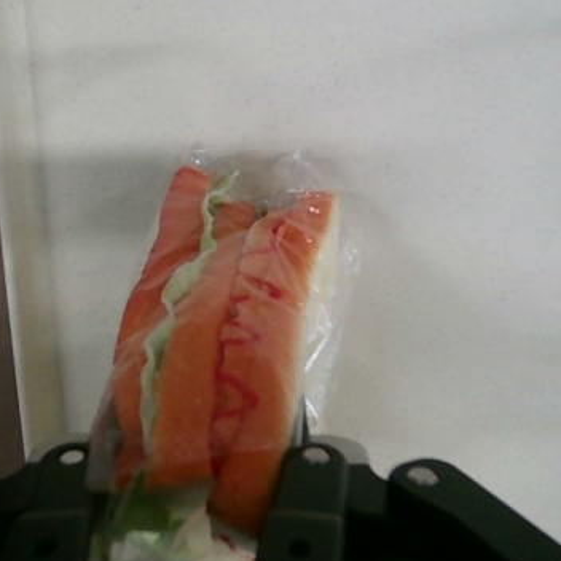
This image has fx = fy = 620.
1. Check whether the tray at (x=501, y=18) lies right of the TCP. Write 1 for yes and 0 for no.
1
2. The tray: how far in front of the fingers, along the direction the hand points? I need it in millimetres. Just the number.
44
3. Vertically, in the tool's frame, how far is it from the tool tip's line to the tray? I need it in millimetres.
up by 105
